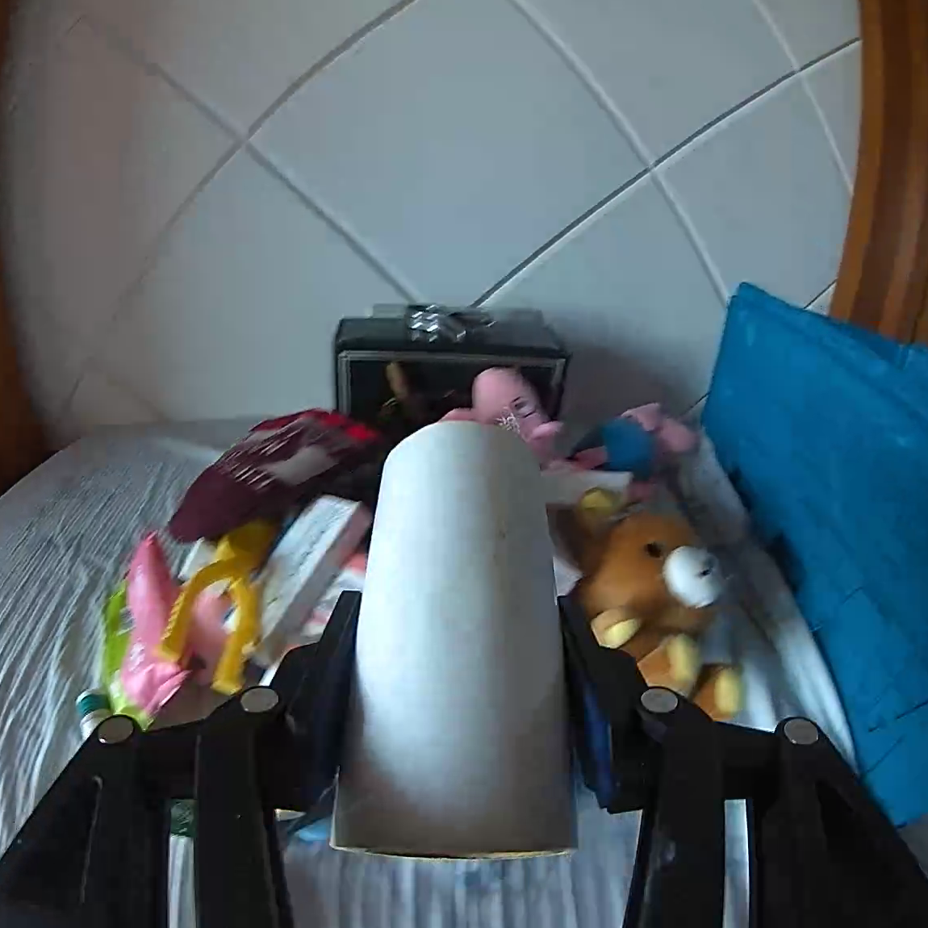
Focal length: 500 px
Which way in the image should the brown teddy bear be dragged so it ends up nearer the white paper roll, left or right? Left.
To focus on the brown teddy bear instead of the white paper roll, should a photographer set the lens nearer or farther? Farther.
Which side of the white paper roll would I tap, left or right as seen in the image, to move it farther from the brown teddy bear? Right.
If the white paper roll gets picked up only if it is not closer to the camera than the brown teddy bear, does the white paper roll get picked up? No.
